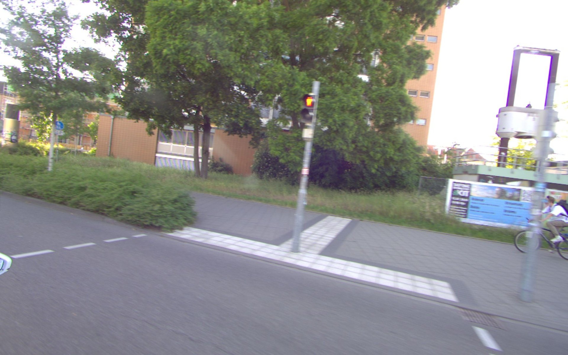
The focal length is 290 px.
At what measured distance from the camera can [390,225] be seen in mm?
10737

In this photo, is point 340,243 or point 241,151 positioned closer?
point 340,243

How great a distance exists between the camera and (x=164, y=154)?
1150 inches

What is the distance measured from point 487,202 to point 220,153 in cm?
2215

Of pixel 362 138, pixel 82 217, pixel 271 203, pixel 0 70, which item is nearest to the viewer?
pixel 82 217

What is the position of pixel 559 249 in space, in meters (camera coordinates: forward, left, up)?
(8.29, -7.78, -1.74)

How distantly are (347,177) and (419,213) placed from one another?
356 inches

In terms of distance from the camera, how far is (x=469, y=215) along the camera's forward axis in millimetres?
12612

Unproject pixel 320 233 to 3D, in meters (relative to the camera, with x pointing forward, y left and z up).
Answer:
(8.31, -0.99, -1.31)

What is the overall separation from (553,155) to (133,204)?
8.47m

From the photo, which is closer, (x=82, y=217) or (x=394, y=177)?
(x=82, y=217)

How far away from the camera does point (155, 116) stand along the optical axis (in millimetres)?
16215

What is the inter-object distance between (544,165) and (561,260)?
5.52 meters

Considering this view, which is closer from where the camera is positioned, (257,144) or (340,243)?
(340,243)

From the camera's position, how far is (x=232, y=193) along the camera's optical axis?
14.3 metres

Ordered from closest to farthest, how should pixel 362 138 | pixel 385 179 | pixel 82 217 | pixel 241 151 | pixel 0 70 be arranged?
pixel 82 217
pixel 0 70
pixel 362 138
pixel 385 179
pixel 241 151

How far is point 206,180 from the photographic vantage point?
54.7 ft

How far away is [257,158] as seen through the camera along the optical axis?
1014 inches

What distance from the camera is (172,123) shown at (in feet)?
63.3

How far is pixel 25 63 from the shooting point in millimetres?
7926

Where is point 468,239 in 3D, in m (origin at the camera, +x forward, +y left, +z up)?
(9.76, -6.12, -1.74)

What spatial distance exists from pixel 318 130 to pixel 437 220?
5.85m

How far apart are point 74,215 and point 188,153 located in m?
22.5
